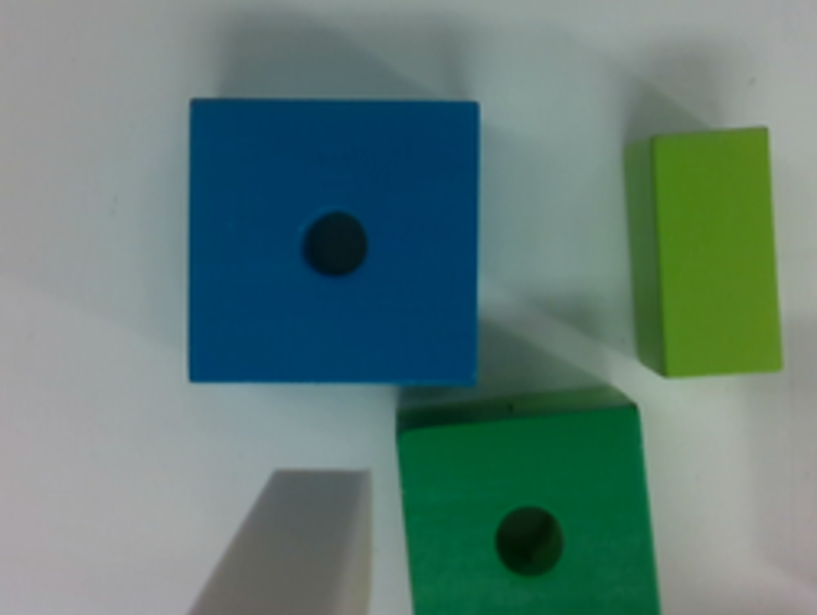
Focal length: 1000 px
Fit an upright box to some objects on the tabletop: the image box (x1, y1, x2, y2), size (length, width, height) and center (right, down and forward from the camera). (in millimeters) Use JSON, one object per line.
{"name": "lime green rectangular block", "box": [624, 128, 784, 376], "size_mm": [59, 31, 28], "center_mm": [74, -14, 257]}
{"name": "blue block", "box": [190, 101, 480, 386], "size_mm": [69, 68, 29], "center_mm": [-18, -17, 256]}

